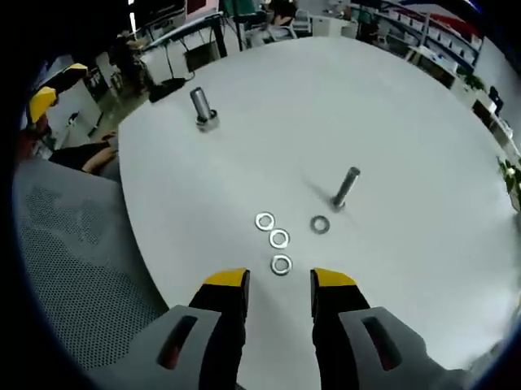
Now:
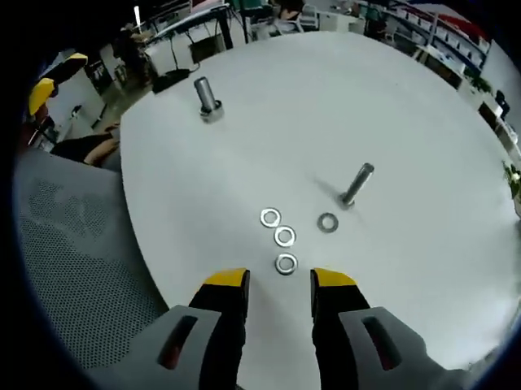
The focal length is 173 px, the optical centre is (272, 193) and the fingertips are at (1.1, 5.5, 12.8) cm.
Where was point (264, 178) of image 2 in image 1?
[259, 184]
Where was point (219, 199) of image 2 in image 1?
[216, 205]
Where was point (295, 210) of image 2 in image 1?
[289, 213]
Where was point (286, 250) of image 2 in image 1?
[281, 251]
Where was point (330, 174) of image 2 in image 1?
[322, 178]
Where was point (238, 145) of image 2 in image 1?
[233, 152]
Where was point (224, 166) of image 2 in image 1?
[220, 173]
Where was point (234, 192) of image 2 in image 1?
[230, 198]
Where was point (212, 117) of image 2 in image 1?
[208, 126]
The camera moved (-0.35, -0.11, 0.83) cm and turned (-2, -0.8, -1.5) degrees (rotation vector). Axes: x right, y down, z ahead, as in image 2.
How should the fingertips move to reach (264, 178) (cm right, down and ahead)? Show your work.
Same point in image 1: (259, 184)
Lens distortion: small
Without the rotation = (259, 184) rotated by (2, 0.8, 1.5) degrees = (262, 178)
Shift in x = 262 - 264 = -2 px, too small to triangulate
Depth ≈ 17.4 cm
Right of the camera = (x - centre x) × depth / focal length = (264 - 272) × 17.4 / 173 = -0.8 cm
Down from the camera = (y - centre y) × depth / focal length = (178 - 193) × 17.4 / 173 = -1.5 cm
From the fingertips = (right, down, depth) - fingertips = (-0.8, -1.5, 17.4) - (1.1, 5.5, 12.8) = (-1.9, -7.0, 4.6) cm
Would closing now pinch that exact spot? no
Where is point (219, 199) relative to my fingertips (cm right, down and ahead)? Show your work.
Same point in image 1: (216, 205)
Lens distortion: small
Without the rotation = (216, 205) rotated by (2, 0.8, 1.5) degrees = (219, 197)
Shift in y = 197 - 199 = -2 px, too small to triangulate
Depth ≈ 16.8 cm
Right of the camera ≈ -5.3 cm
Down from the camera ≈ 0.6 cm
From the fingertips = (right, down, depth) - fingertips = (-5.3, 0.6, 16.8) - (1.1, 5.5, 12.8) = (-6.4, -4.9, 4.0) cm
Would closing now pinch that exact spot? no
